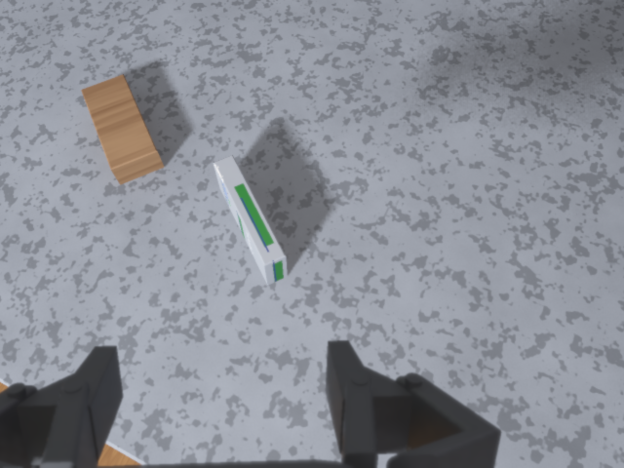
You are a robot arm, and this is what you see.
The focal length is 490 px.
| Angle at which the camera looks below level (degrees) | 64 |
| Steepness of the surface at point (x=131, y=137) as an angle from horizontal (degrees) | 0 |
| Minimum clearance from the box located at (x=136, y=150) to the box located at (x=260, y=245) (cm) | 4.9 |
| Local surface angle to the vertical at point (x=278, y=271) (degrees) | 0 |
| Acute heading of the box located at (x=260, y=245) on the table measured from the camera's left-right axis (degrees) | 63 |
